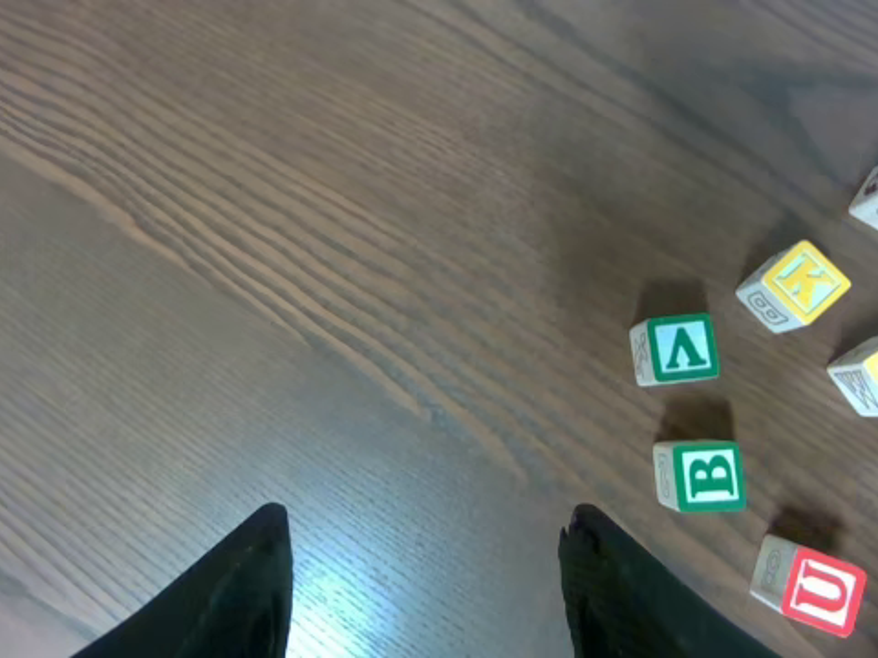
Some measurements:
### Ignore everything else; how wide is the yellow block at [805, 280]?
1.2 in

